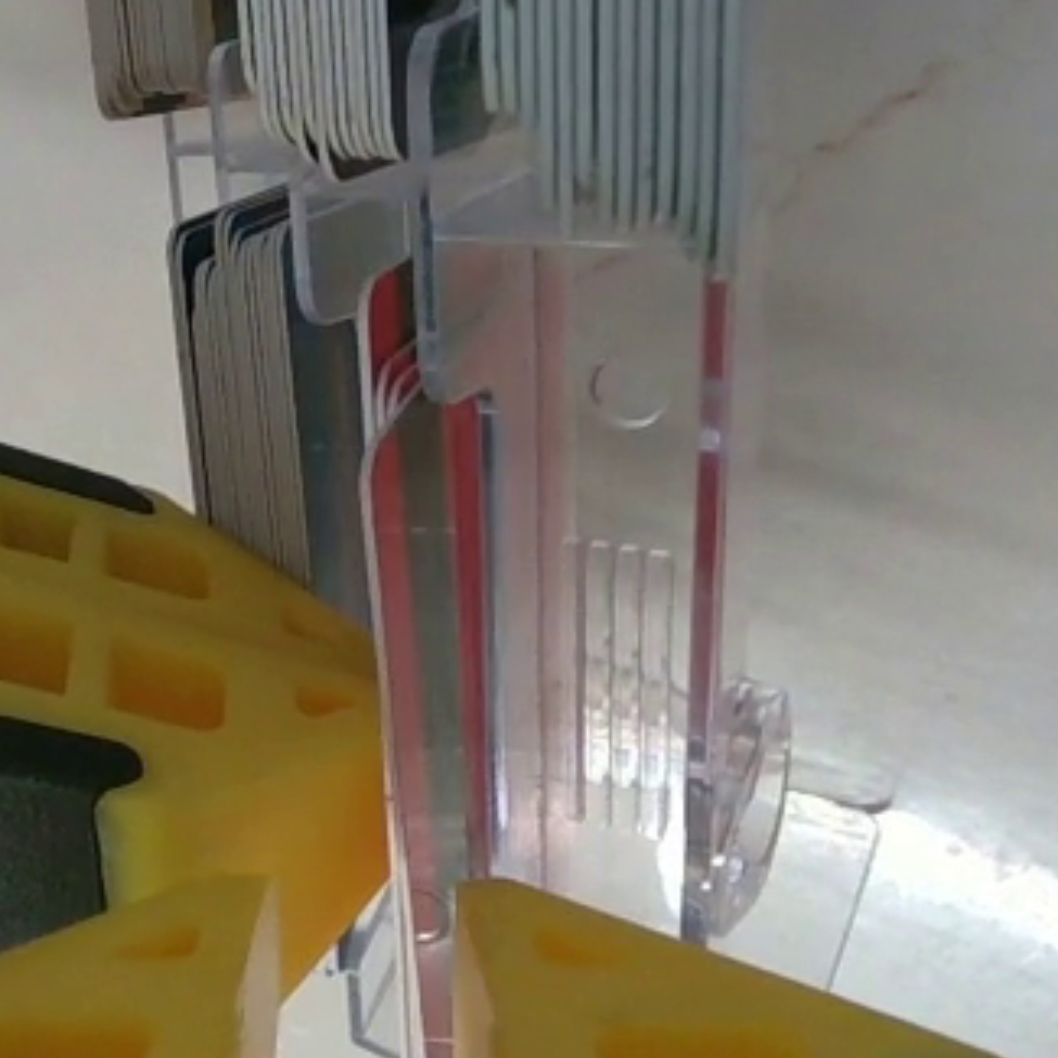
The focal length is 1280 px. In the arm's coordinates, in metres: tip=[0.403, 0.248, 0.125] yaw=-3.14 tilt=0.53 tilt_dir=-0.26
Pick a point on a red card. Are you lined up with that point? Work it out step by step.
Red card: pixel (415, 675)
Going straight down, the gripper lands at: (506, 771)
Offset right in the picture ≈ -0.005 m
Offset up in the picture ≈ 0.012 m
Picture right, in the arm's axes = (cos(yaw), sin(yaw)) = (cos(-3.14), sin(-3.14)) = (-1.000, -0.002)
Picture up, in the arm's axes = (-sin(yaw), cos(yaw)) = (0.002, -1.000)
Move = offset right × picture right + offset up × picture up = -0.005 × (-1.000, -0.002) + 0.012 × (0.002, -1.000) = (0.005, -0.012) m
New position = tip + move = (0.403, 0.248) + (0.005, -0.012) = (0.408, 0.236) m
Length of the move = √(0.005² + (-0.012)²) = 0.013 m
Lined up (within 0.02 m)? 0.013 < 0.02, so yes
